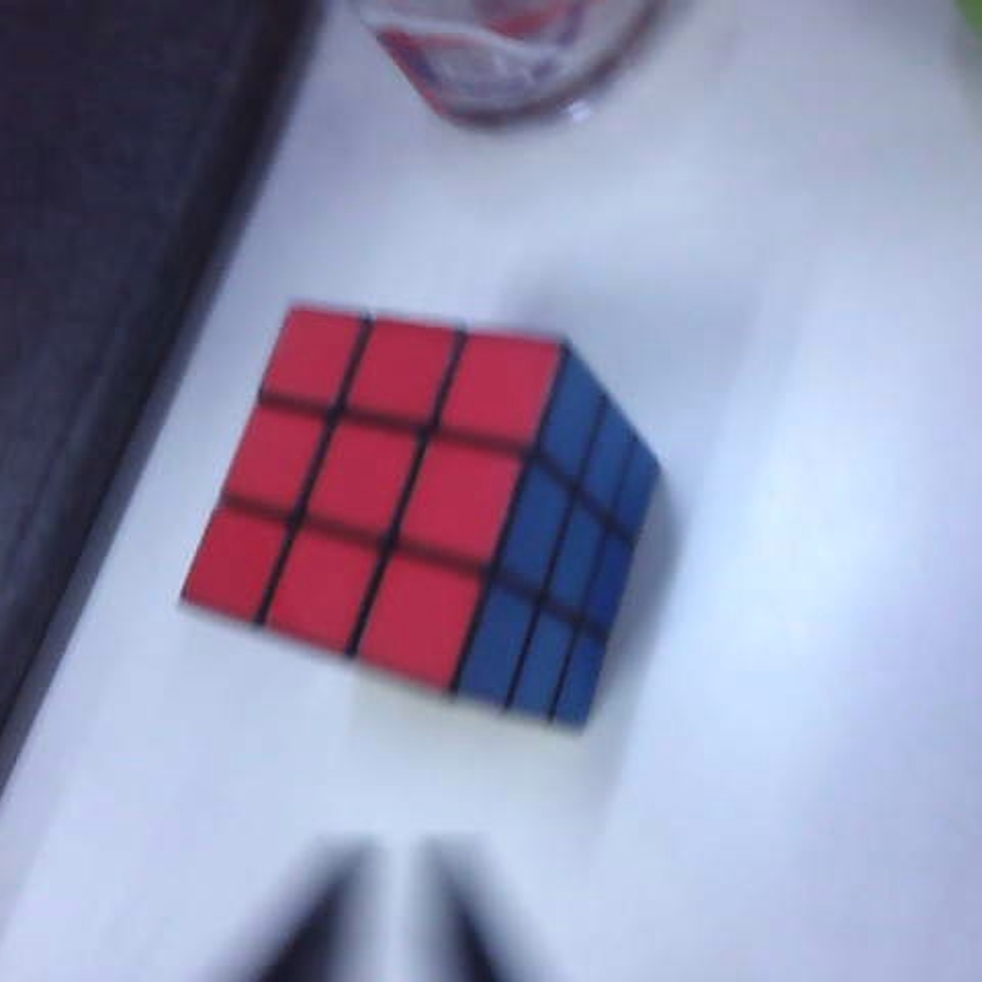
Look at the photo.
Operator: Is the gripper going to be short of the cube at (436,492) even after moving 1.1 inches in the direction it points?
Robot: Yes
